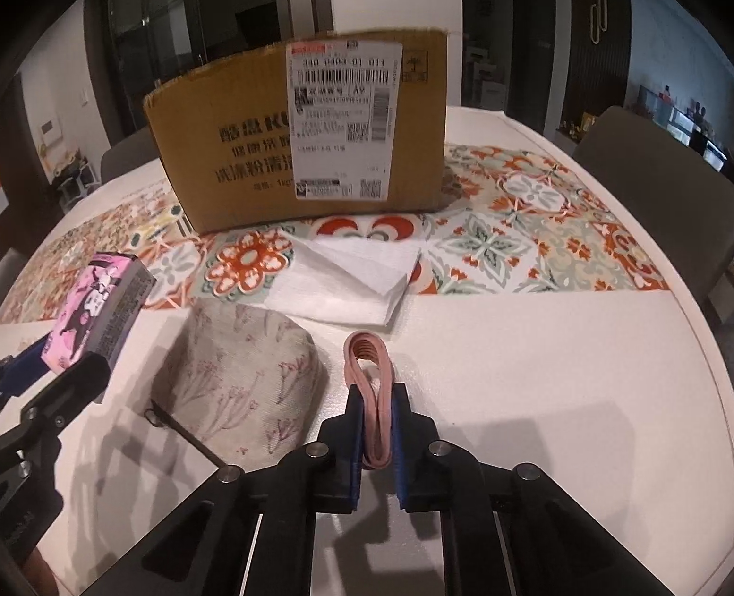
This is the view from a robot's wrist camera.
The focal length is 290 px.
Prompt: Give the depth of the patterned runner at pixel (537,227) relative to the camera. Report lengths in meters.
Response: Around 0.220 meters.

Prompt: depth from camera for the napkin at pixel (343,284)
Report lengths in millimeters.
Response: Around 169 millimeters.

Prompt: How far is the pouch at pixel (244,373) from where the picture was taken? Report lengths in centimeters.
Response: Around 12.6 centimeters.

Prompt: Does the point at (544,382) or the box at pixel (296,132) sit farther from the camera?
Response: The box at pixel (296,132).

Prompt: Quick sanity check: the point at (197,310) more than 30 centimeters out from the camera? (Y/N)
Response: N.

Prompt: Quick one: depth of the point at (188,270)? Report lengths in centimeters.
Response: Around 21.7 centimeters.

